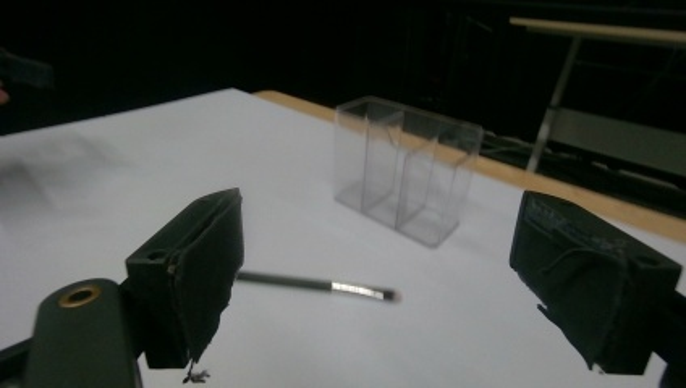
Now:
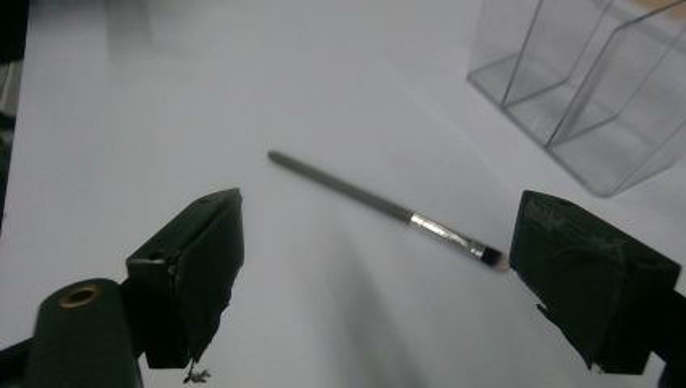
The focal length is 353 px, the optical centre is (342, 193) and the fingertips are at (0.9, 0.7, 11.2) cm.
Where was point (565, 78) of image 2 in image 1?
[390, 191]
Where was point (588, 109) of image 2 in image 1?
[408, 204]
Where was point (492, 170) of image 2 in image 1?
[370, 247]
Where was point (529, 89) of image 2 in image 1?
[373, 199]
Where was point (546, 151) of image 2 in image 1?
[396, 230]
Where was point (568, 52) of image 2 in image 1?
[387, 177]
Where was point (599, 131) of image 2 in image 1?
[420, 215]
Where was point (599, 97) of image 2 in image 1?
[411, 198]
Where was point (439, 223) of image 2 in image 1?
[349, 282]
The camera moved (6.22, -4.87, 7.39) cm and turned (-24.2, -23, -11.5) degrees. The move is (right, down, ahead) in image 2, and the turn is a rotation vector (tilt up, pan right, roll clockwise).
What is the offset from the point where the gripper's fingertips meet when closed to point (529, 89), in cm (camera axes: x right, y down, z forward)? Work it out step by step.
Match in image 1: (373, 199)
Lens distortion: small
With the camera's turn undone = (373, 199) rotated by (24.2, 23, 11.5) degrees = (557, 55)
Parallax in y = 55 - 89 = -34 px
Pixels from centre = 55 - 193 = -138 px
Depth = (focal length * move down - pixels from centre * move ahead) / parallax = (353 * (-4.87) - (-138) * 7.39) / (-34) = (-1719.11 - (-1019.82)) / (-34) = -699.29 / (-34) = 20.6 cm
Right of the camera = (x - centre x) * depth / focal length = (529 - 342) * 20.6 / 353 = 10.9 cm
Down from the camera = (y - centre y) * depth / focal length = (89 - 193) * 20.6 / 353 = -6.1 cm
From the fingertips = (right, down, depth) - fingertips = (10.9, -6.1, 20.6) - (0.9, 0.7, 11.2) = (10.0, -6.8, 9.4) cm
Would closing now pinch that exact spot? no
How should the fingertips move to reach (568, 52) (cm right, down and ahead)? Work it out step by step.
Match in image 1: (387, 177)
Lens distortion: small, but the parallax is too slight for a reliable depth
Depth ≈ 17.4 cm
Right of the camera ≈ 11.3 cm
Down from the camera ≈ -7.0 cm
From the fingertips = (right, down, depth) - fingertips = (11.3, -7.0, 17.4) - (0.9, 0.7, 11.2) = (10.4, -7.7, 6.2) cm
Would closing now pinch that exact spot? no
